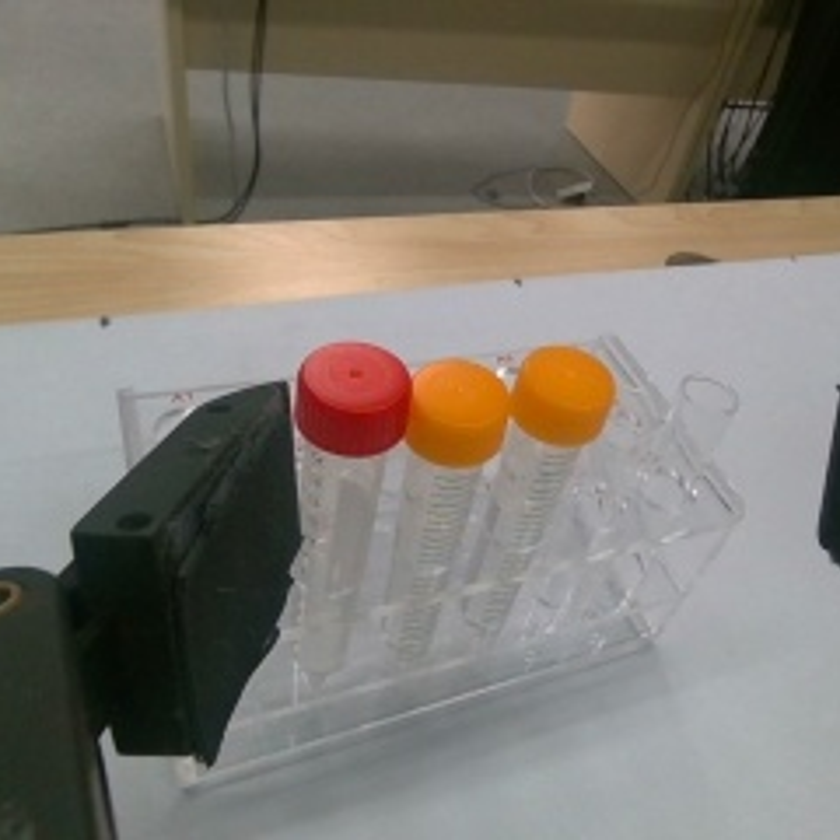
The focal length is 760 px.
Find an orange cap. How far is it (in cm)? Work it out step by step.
Pixel: (460, 393)
Edges: (456, 362), (456, 467)
Size in the image = 467 − 362 = 105 px
Actual size ≈ 2.1 cm
Distance = focal length × actual size / size in the image = 760 × 2.1 / 105 = 15.2 cm
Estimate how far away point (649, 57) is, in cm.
162.2
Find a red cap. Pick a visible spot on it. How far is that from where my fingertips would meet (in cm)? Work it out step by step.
Where the fingertips would meet: at (546, 470), depth ≈ 11.4 cm
Red cap: at (351, 376), depth ≈ 13.8 cm
Ahead = object depth − fingertip depth = 13.8 − 11.4 = 2.4 cm
Right of the fingertips ≈ -3.3 cm
Down from the fingertips ≈ -1.5 cm
Total distance = √(ahead² + right² + down²) = √(2.4² + (-3.3)² + (-1.5)²) = 4.3 cm
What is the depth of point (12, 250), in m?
0.38
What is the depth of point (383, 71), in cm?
144.8
